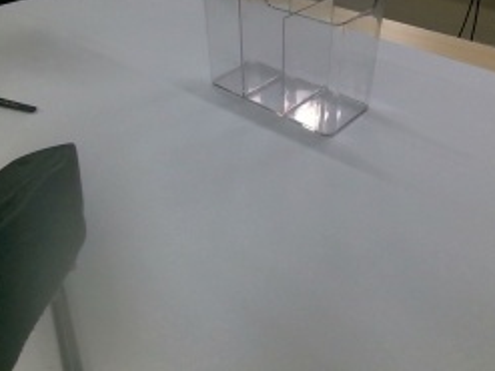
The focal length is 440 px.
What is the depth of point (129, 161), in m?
0.30
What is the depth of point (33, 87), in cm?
38.7
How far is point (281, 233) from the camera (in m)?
0.24
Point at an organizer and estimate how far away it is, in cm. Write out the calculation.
Location: (331, 3)
Opposite edges: (207, 29), (375, 58)
Span in pixels = √((375 - 207)² + (58 - 29)²) = 170 px
Real span ≈ 13.2 cm
Distance = focal length × real span / span in pixels = 440 × 13.2 / 170 = 34.2 cm
